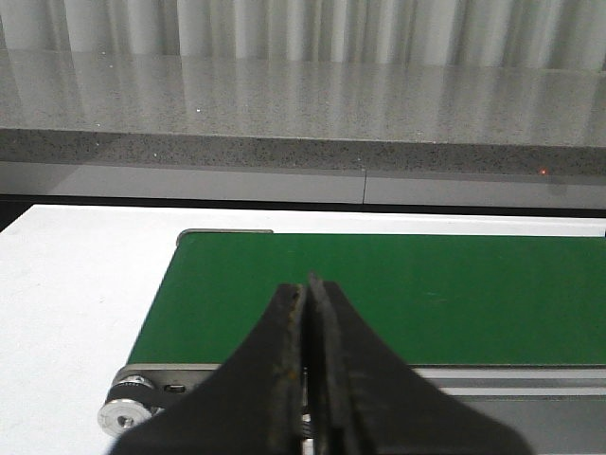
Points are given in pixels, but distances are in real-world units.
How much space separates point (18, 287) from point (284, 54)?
743mm

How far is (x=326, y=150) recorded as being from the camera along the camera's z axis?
22.10 inches

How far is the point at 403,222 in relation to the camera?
574mm

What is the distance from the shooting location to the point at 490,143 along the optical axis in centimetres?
55.6

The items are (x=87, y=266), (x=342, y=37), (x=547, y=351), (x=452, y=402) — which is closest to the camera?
(x=452, y=402)

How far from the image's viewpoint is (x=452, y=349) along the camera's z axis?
277mm

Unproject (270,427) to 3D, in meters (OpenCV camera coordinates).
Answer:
(-0.004, 0.029, 0.061)

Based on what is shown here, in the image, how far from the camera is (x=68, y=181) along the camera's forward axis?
23.15 inches

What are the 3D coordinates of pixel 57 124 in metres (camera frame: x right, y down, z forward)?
(-0.299, -0.099, 0.568)

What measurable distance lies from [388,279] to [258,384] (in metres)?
0.280

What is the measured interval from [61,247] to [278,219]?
24.0 cm

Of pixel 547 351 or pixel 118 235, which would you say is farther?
pixel 118 235

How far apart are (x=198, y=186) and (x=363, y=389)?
21.36 inches

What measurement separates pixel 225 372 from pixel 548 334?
10.89 inches

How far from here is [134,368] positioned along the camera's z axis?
25.4 centimetres

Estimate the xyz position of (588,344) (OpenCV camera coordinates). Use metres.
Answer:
(0.172, 0.083, 0.283)

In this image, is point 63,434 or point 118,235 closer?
point 63,434

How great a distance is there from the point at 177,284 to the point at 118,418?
0.348ft

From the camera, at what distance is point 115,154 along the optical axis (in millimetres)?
567

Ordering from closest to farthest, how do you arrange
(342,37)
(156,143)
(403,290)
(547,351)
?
(547,351), (403,290), (156,143), (342,37)

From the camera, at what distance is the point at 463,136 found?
576 mm

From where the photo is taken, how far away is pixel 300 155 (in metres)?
0.566

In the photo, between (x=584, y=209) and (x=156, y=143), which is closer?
(x=156, y=143)
